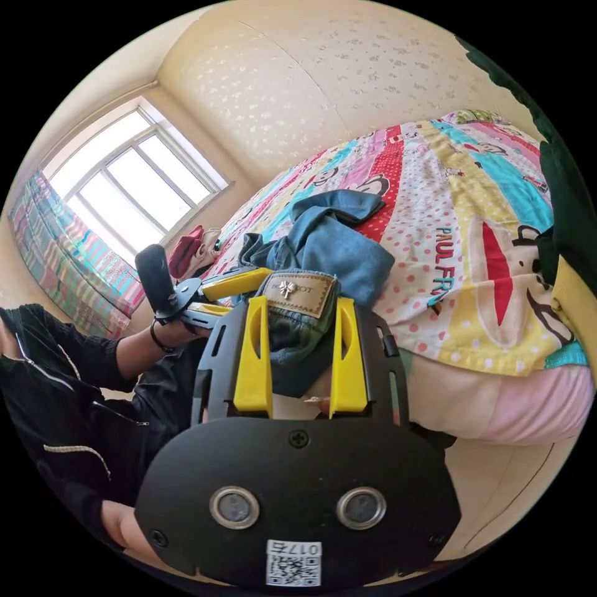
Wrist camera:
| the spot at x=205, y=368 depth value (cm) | 7.1 |
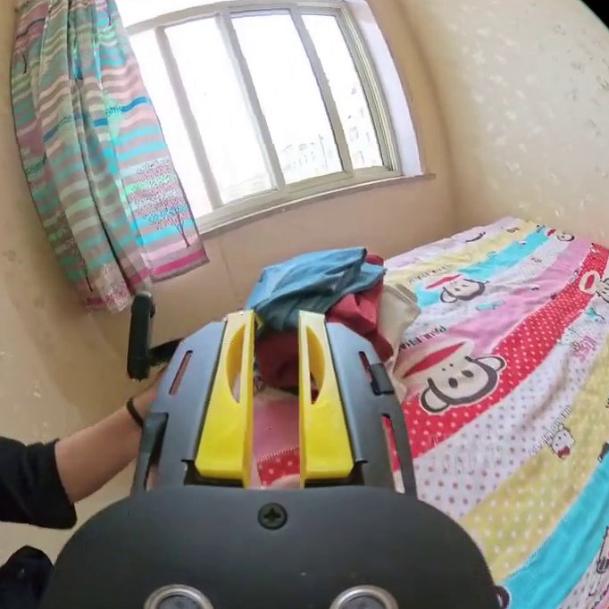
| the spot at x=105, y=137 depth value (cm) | 74.3 |
